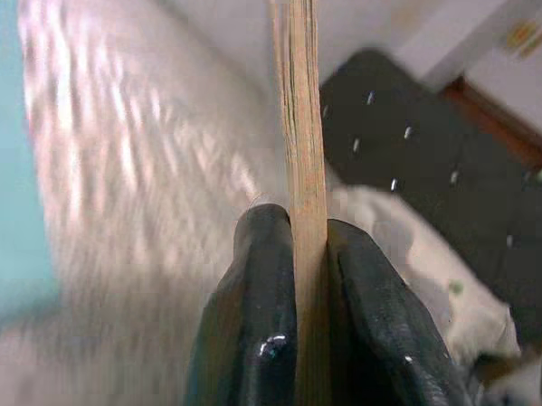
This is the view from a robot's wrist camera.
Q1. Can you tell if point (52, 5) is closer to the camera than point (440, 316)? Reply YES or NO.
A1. YES

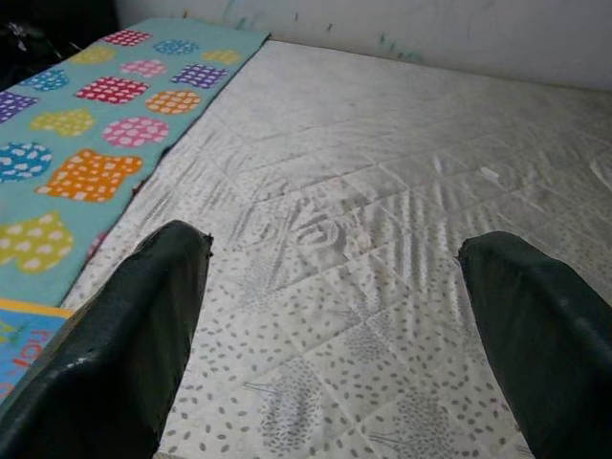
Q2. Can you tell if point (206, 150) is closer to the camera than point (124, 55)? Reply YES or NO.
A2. YES

